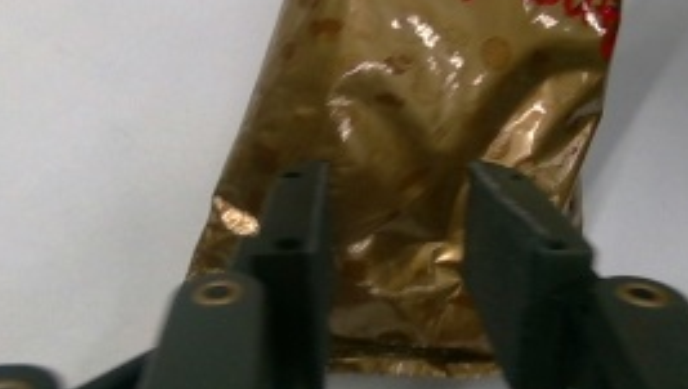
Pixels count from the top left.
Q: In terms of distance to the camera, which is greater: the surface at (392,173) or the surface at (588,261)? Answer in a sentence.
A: The surface at (392,173) is further away.
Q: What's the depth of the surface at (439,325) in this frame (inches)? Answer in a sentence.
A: The depth is 4.3 inches.
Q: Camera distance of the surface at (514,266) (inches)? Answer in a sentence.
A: Its depth is about 3.3 inches.
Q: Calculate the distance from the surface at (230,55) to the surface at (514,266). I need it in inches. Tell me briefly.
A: Best guess: 5.7 inches.
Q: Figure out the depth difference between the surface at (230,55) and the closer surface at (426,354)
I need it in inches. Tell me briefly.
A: Something like 3.0 inches.
